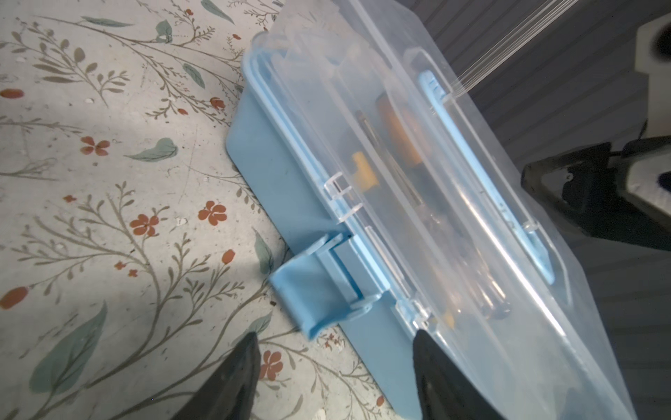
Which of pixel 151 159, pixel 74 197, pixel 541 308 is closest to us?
pixel 541 308

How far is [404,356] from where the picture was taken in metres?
0.142

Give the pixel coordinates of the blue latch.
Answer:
(312, 294)

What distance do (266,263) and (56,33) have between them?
0.182 m

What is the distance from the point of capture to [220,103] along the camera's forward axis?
0.645 feet

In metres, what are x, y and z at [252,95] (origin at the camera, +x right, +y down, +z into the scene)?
(-0.046, -0.059, 0.130)

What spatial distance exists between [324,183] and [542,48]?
81.4cm

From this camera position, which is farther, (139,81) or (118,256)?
(139,81)

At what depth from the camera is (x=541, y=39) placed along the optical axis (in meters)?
0.608

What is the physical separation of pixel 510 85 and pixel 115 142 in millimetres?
857

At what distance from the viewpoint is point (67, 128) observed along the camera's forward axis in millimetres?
128

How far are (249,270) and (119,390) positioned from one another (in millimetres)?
74

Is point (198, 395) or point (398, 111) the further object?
point (398, 111)

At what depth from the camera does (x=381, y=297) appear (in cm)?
13.0

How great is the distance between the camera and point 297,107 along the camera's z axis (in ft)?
0.413

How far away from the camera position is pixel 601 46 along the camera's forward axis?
1.712 ft

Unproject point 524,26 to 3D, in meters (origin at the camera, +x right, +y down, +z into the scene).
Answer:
(0.495, -0.450, 0.617)

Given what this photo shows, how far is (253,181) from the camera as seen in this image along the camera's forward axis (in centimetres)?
17.1
